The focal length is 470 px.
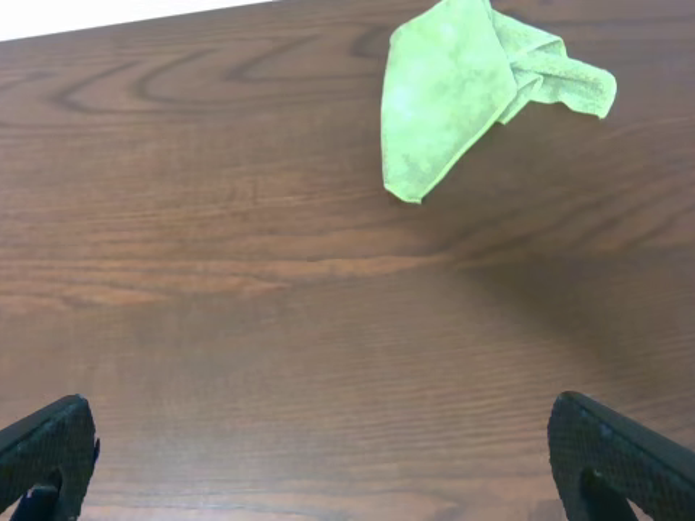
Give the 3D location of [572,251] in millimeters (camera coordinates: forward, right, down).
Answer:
(407, 188, -8)

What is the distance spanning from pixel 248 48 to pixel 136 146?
6.43 inches

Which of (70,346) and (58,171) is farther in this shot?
(58,171)

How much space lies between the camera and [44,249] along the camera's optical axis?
0.424m

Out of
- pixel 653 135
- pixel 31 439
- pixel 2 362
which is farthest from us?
pixel 653 135

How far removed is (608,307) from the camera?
0.389 meters

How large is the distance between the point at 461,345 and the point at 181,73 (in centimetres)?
40.0

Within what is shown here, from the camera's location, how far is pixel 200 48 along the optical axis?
20.03 inches

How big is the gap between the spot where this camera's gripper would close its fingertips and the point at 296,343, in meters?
0.295

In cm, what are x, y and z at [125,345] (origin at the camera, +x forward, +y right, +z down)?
(38.8, -19.0, 7.2)

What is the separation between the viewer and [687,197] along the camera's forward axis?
1.383 ft

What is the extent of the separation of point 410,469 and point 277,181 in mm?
271

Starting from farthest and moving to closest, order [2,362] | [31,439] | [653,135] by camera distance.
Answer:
1. [653,135]
2. [2,362]
3. [31,439]

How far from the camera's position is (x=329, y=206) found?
16.95 inches

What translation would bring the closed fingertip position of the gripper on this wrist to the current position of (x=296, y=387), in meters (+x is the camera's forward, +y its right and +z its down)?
(0.278, -0.034, 0.066)

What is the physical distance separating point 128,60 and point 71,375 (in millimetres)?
347

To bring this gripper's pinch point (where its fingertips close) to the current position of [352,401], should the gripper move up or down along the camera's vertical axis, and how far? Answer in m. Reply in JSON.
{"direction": "down", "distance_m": 0.075}

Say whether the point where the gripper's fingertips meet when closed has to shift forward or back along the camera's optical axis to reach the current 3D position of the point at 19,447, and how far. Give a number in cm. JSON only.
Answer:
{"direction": "back", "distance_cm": 2.5}

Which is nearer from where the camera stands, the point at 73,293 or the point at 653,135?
the point at 73,293

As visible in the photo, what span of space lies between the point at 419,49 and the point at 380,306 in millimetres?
249

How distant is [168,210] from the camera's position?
435mm

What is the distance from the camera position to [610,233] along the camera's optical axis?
0.412 meters

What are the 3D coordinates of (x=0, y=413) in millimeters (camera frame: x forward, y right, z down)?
(370, -289, 128)

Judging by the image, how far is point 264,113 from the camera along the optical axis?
472mm

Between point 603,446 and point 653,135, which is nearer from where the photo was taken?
point 603,446

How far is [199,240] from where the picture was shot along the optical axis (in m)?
0.422

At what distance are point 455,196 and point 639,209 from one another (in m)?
0.155
